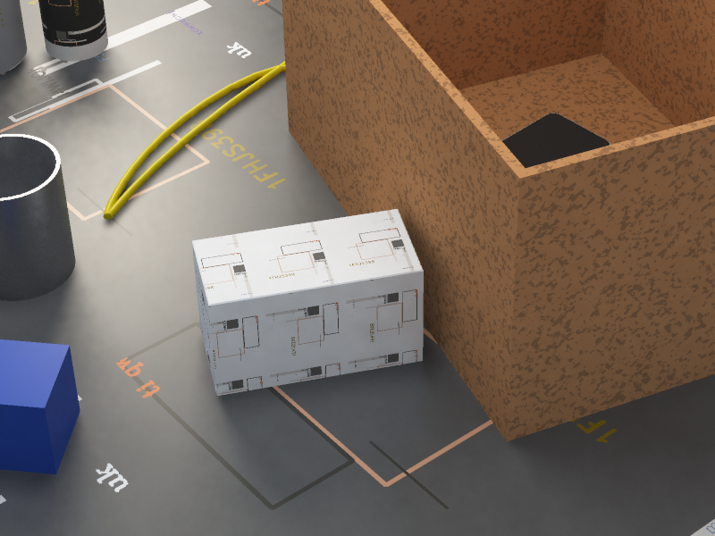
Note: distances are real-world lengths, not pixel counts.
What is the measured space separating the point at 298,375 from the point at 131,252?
19.9 centimetres

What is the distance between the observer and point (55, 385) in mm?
1160

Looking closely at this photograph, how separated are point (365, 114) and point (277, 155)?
184 millimetres

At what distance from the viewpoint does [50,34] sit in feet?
5.114

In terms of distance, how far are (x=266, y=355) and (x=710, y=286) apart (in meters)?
0.303

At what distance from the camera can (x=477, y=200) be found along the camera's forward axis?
1126 millimetres

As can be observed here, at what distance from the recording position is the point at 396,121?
1.228m

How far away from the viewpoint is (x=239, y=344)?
120.7 cm

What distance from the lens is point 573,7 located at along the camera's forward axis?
1515mm

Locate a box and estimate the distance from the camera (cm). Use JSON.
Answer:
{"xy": [309, 301], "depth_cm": 119.8}

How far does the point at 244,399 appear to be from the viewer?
1.230 meters

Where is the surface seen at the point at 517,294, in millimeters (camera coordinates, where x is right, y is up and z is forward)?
(100, -17, 1113)

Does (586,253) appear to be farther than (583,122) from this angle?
No

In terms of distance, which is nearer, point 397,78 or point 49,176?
point 397,78

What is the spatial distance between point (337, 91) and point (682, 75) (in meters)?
0.298

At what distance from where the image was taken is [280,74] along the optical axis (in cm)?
154.6

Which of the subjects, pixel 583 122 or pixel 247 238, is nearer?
pixel 247 238

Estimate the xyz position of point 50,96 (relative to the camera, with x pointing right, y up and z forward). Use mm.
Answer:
(-264, 148, 1527)
